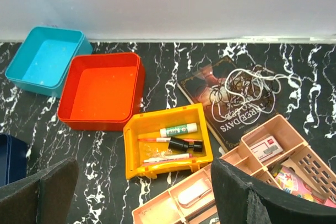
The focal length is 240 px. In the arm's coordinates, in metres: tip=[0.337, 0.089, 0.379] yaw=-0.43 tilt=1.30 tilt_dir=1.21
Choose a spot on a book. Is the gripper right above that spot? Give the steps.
Book: pixel (202, 84)
Going straight down, the gripper lands at: (188, 212)
Gap right in the image ≈ 0.048 m
Gap up in the image ≈ 0.288 m
Image right, in the arm's axes = (cos(yaw), sin(yaw)) = (cos(-0.43), sin(-0.43)) = (0.909, -0.417)
Image up, in the arm's axes = (-sin(yaw), cos(yaw)) = (0.417, 0.909)
Move = gap right × image right + gap up × image up = 0.048 × (0.909, -0.417) + 0.288 × (0.417, 0.909) = (0.164, 0.242) m
Target = tip + move = (0.337, 0.089) + (0.164, 0.242) = (0.501, 0.331) m
Length of the move = √(0.164² + 0.242²) = 0.292 m
Lined up (within 0.02 m)? 0.292 ≥ 0.02, so no
